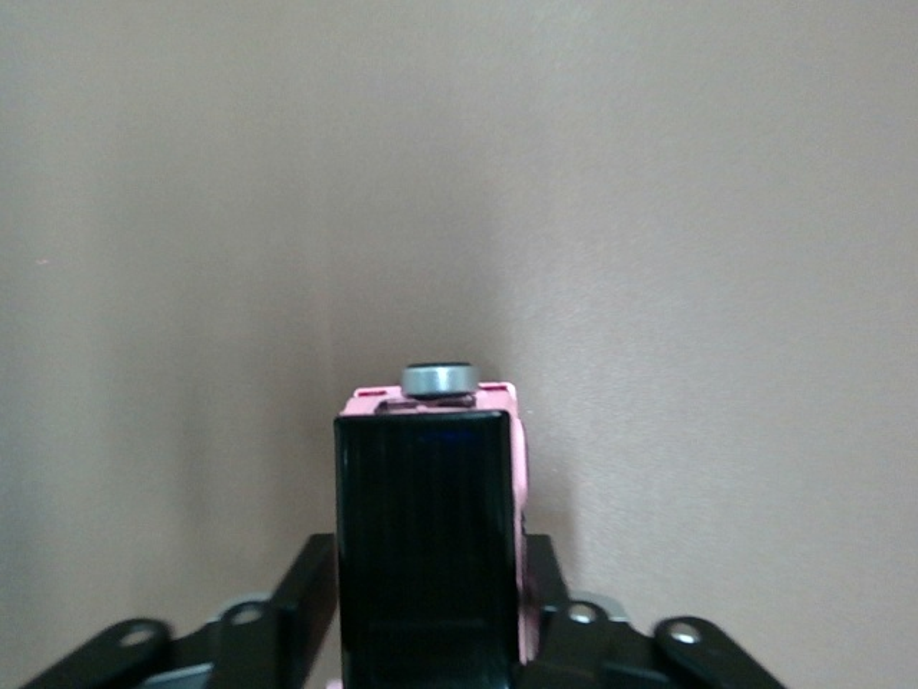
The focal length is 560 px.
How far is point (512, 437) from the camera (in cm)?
12.7
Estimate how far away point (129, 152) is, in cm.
18.2
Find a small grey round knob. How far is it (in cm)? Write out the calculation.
Location: (428, 381)
Edge pixels: (402, 381), (478, 379)
Size in the image = √((478 − 402)² + (381 − 379)²) = 76 px
True size ≈ 1.9 cm
Distance = focal length × true size ÷ size in the image = 560 × 1.9 ÷ 76 = 14.0 cm
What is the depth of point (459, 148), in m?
0.179
